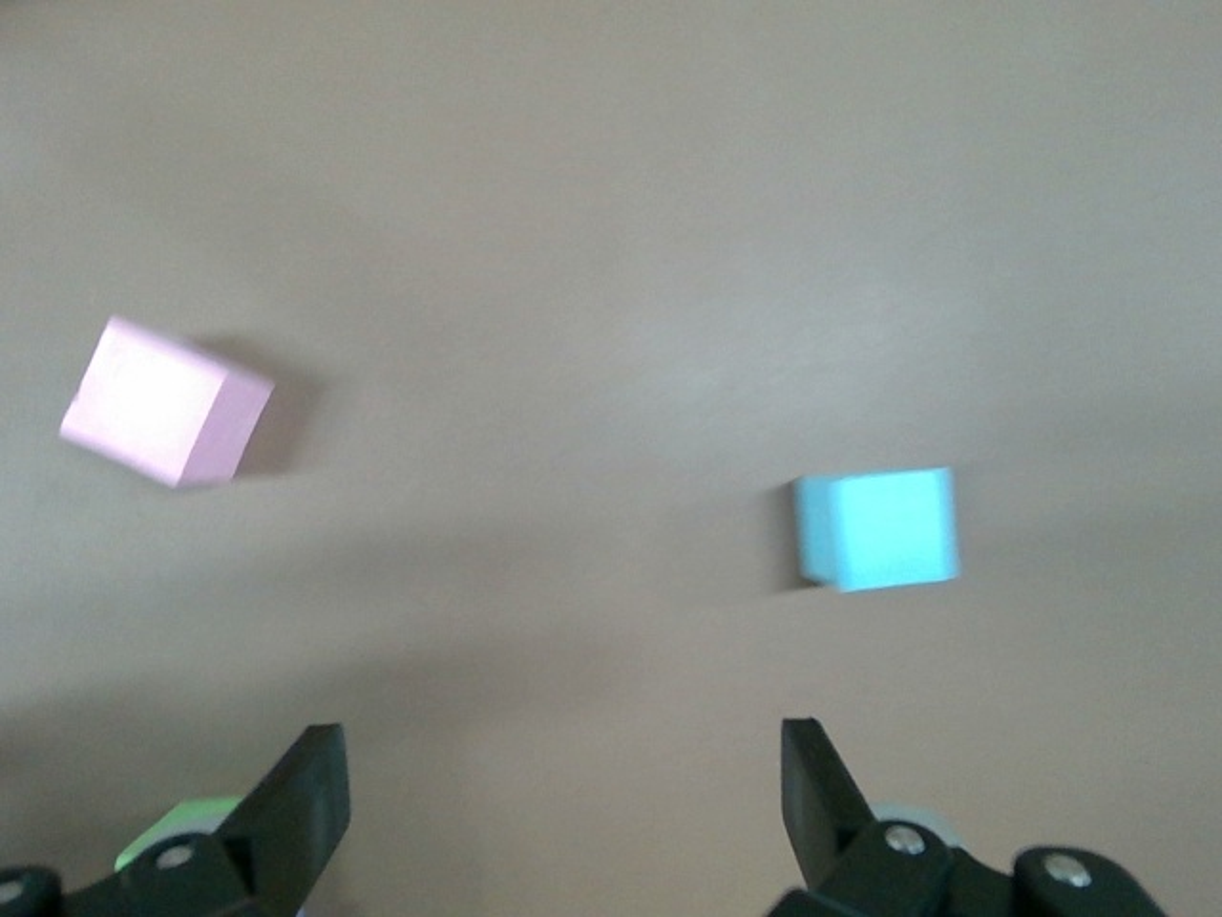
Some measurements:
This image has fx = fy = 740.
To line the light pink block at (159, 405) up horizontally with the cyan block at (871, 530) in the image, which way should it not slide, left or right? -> left
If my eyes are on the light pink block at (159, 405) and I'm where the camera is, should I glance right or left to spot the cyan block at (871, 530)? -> right
